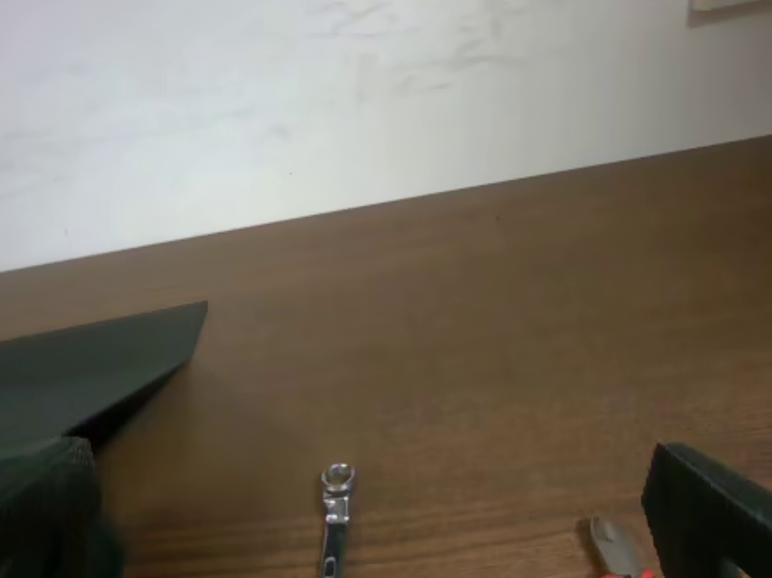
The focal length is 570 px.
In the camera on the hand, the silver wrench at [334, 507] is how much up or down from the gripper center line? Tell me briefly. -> Just 16.7 centimetres down.
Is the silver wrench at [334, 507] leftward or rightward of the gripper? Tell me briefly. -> Should be left.
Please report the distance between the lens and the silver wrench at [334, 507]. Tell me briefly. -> The depth is 29.4 centimetres.
